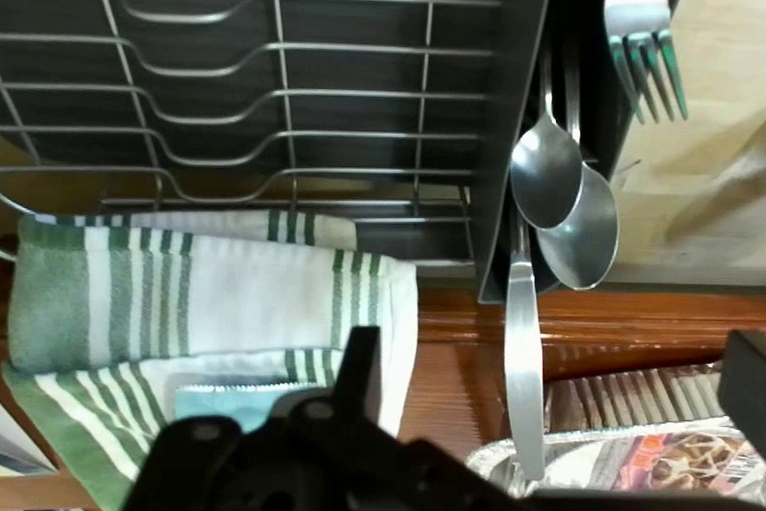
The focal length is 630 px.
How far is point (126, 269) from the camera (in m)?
0.37
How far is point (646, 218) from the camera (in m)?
0.56
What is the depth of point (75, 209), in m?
0.44
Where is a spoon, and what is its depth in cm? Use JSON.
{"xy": [545, 160], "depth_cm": 31.2}
